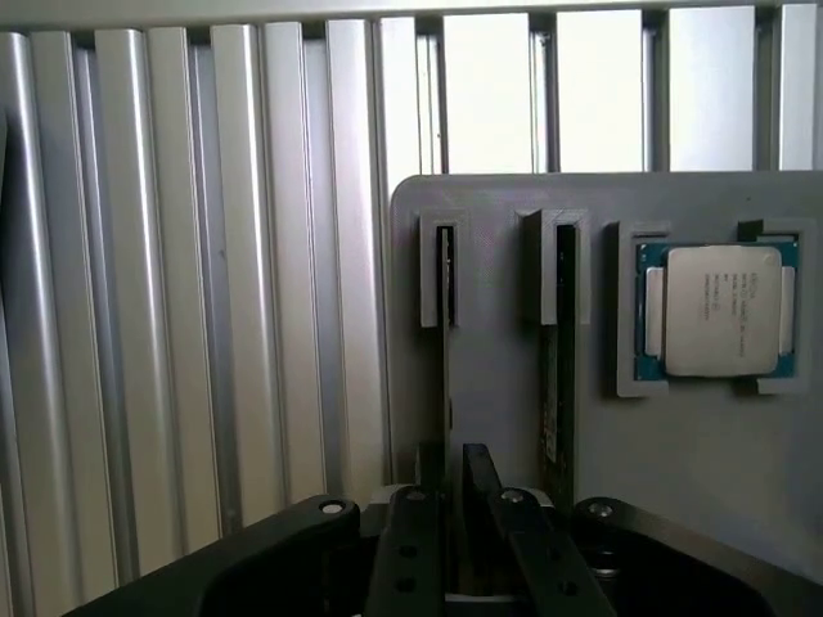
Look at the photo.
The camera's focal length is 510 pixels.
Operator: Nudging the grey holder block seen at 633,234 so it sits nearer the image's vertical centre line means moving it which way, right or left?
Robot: left
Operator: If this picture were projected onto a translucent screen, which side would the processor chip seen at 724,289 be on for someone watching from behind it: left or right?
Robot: left
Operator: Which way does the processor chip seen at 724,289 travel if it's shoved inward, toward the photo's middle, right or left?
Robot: left
